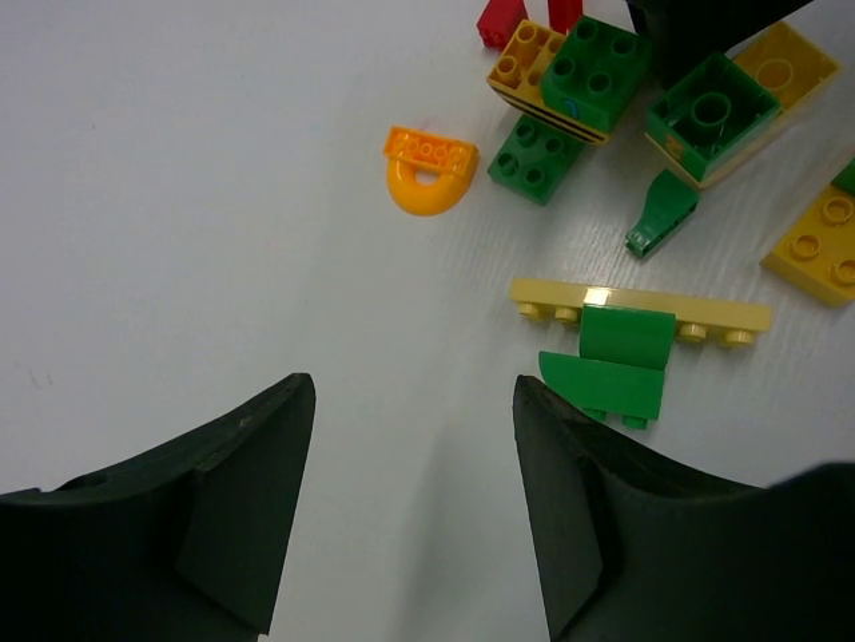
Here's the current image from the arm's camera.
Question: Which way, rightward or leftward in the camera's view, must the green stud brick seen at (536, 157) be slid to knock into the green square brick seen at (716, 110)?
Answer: Rightward

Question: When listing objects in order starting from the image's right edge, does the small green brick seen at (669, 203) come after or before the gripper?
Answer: Before

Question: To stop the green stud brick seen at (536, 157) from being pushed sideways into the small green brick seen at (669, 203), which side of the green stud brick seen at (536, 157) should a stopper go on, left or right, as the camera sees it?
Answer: Right

